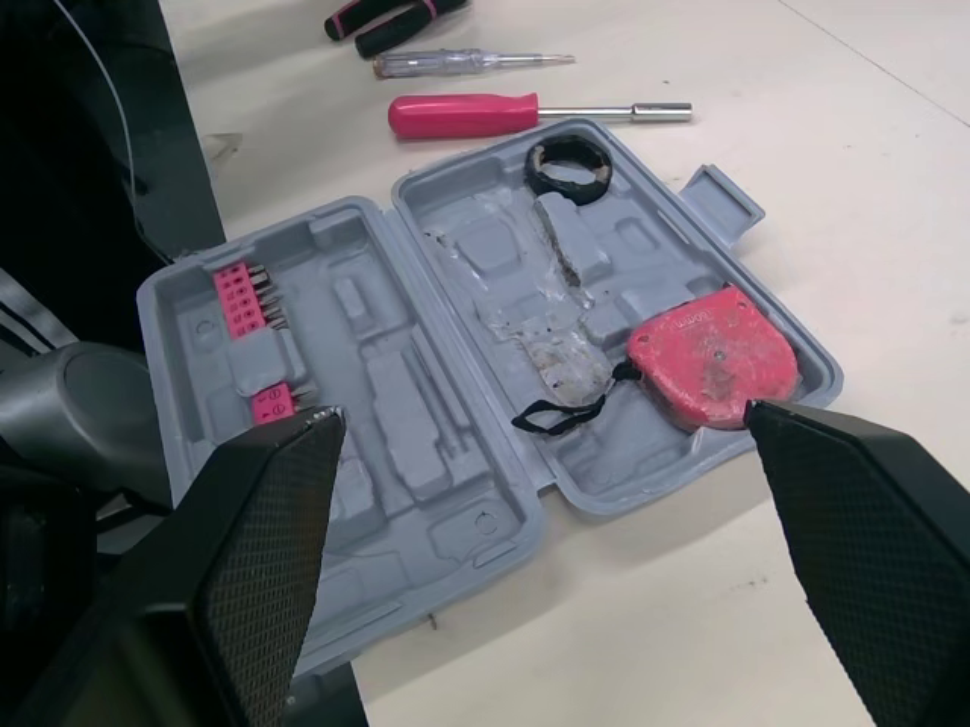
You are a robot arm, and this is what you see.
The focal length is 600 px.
[INFO] true length of the pink hammer handle near column 466, row 114: 86 millimetres.
[INFO] the pink hammer handle near column 466, row 114_width: 24 millimetres.
[INFO] camera-to-pink hammer handle near column 466, row 114 distance: 342 millimetres.
